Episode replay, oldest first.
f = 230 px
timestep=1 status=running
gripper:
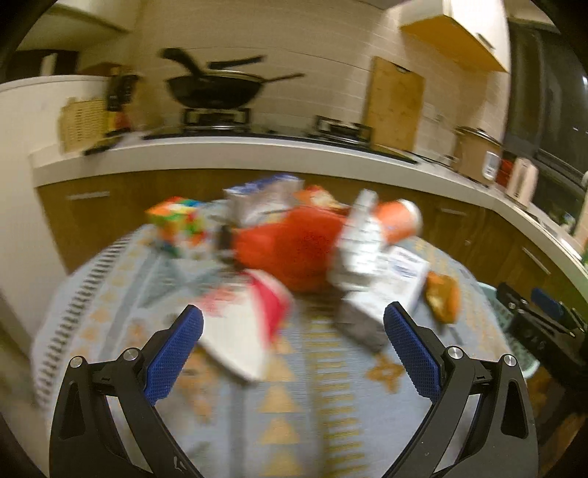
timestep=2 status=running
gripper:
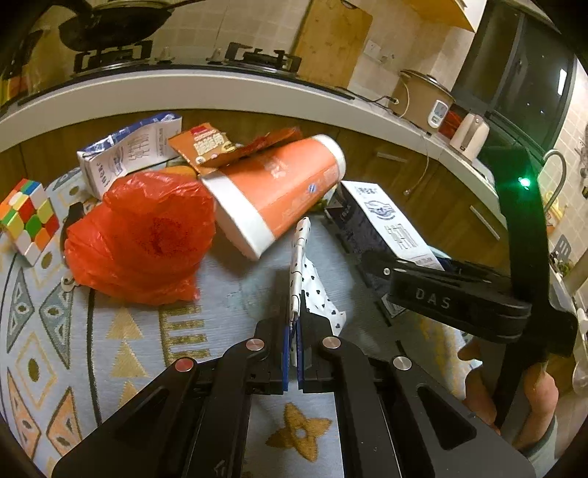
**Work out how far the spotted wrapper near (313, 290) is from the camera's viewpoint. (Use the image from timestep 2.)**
roughly 6.0 inches

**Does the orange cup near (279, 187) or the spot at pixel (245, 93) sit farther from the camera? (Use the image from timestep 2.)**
the spot at pixel (245, 93)

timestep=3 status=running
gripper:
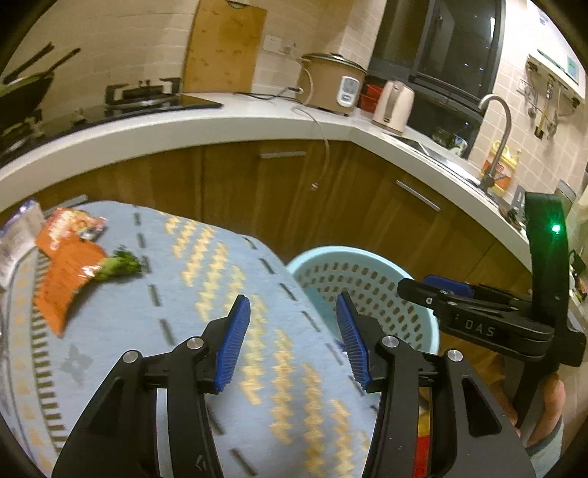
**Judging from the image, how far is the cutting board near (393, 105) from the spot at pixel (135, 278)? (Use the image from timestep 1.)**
roughly 45.9 inches

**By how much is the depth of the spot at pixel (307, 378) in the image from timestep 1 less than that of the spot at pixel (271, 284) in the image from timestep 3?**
2.8 inches

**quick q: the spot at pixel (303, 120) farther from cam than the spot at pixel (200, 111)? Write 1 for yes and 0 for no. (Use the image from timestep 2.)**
1

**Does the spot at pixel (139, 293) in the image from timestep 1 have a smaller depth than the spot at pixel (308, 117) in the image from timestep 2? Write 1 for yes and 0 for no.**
1

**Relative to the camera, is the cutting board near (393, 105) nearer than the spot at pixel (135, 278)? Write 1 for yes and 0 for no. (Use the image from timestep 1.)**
0

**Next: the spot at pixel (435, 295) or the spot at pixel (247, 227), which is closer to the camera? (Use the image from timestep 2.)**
the spot at pixel (435, 295)

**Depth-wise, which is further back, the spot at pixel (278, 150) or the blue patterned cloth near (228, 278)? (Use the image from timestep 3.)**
the spot at pixel (278, 150)

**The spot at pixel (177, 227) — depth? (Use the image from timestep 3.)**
roughly 9.8 inches

